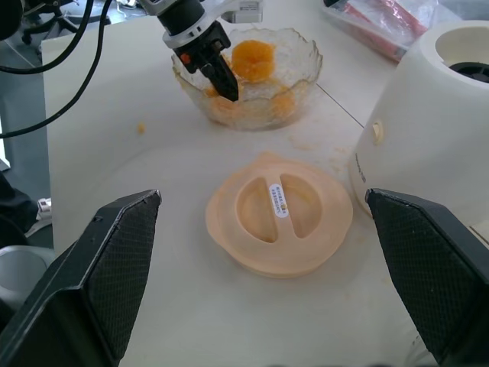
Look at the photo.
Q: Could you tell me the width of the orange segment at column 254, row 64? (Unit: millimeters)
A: 57 millimeters
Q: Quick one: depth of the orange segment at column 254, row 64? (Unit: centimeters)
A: 41.5 centimeters
